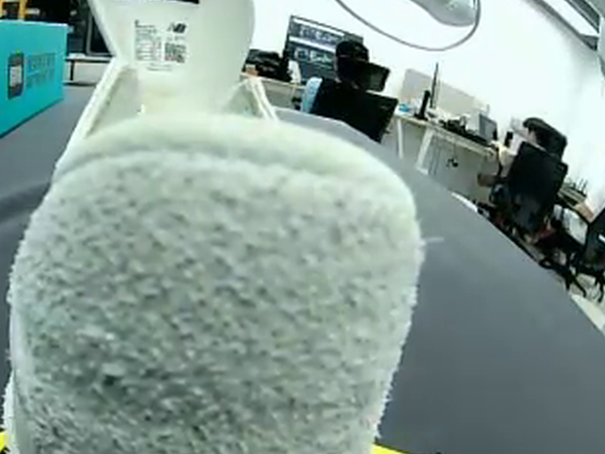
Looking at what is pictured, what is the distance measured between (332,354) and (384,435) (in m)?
0.13

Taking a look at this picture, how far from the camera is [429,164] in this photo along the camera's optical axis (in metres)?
3.22

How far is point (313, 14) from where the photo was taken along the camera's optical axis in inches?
117.82

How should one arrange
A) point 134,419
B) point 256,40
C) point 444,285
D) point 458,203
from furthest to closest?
1. point 256,40
2. point 458,203
3. point 444,285
4. point 134,419

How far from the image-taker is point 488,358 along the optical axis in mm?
245

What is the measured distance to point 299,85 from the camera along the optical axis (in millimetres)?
2751

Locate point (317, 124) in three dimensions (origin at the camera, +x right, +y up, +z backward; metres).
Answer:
(0.041, 0.226, -0.915)

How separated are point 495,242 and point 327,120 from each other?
0.62 m

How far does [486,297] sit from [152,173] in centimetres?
34.0

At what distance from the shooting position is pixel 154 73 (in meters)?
0.15

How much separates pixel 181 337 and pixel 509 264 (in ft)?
1.55

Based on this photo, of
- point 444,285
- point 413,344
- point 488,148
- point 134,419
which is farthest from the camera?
point 488,148

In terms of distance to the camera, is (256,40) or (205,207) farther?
(256,40)

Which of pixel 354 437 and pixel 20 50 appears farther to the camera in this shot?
pixel 20 50

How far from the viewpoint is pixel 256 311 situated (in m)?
0.05

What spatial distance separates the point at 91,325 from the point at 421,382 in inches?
7.56

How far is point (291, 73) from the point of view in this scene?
2814 millimetres

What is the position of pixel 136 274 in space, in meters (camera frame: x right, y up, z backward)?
(-0.020, -0.006, -0.047)

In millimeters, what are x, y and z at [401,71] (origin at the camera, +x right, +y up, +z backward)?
(933, 1335, -3399)

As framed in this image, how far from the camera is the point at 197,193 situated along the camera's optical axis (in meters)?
0.05

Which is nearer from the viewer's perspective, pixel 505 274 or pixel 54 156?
pixel 54 156

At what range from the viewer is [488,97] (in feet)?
12.25

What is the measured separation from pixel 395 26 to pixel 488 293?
136.44 inches
